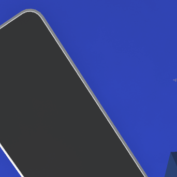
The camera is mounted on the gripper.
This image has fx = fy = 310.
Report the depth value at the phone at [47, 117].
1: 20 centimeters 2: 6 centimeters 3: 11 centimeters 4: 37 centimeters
1
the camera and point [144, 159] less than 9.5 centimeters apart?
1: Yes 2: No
2
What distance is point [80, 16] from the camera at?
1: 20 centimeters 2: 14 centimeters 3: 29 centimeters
1
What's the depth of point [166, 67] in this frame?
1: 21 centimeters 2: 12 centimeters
1
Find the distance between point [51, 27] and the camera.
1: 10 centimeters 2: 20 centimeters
2
